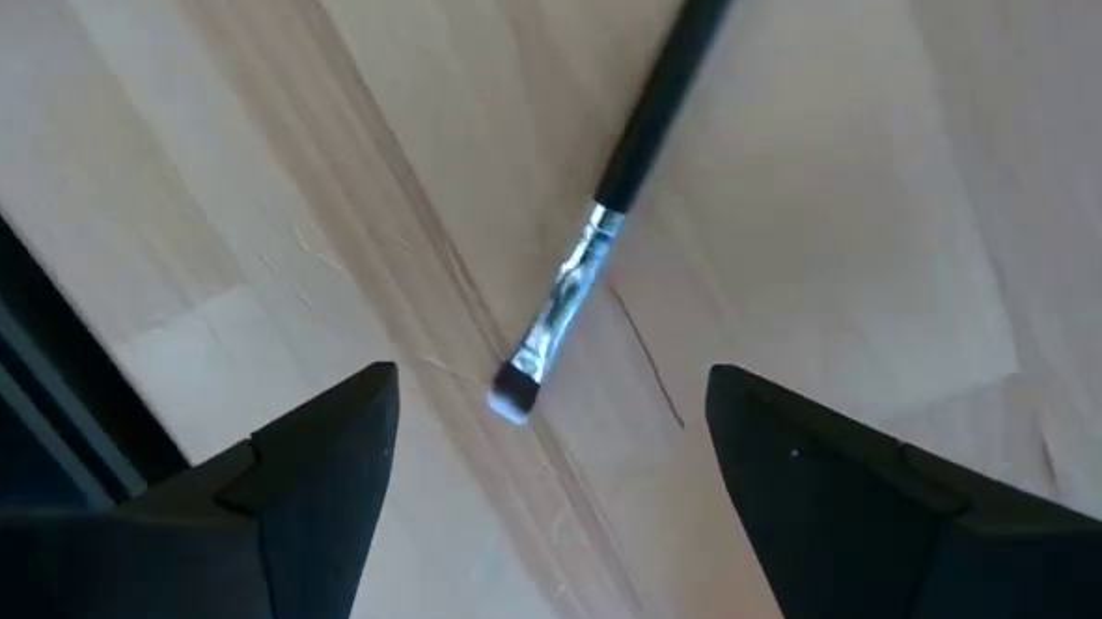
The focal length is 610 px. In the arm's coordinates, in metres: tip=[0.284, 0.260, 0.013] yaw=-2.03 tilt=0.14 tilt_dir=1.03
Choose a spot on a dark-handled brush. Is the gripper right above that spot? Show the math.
Dark-handled brush: pixel (524, 371)
Spot straight below the gripper: (566, 340)
Error right in the image ≈ -0.009 m
Error up in the image ≈ -0.008 m
Image right, in the arm's axes = (cos(yaw), sin(yaw)) = (cos(-2.03), sin(-2.03)) = (-0.443, -0.896)
Image up, in the arm's axes = (-sin(yaw), cos(yaw)) = (0.896, -0.443)
Move = error right × image right + error up × image up = -0.009 × (-0.443, -0.896) + (-0.008) × (0.896, -0.443) = (-0.003, 0.012) m
Goal = tip + move = (0.284, 0.260) + (-0.003, 0.012) = (0.281, 0.272) m
Distance to move = √((-0.003)² + 0.012²) = 0.012 m
Lined up (within 0.02 m)? 0.012 < 0.02, so yes
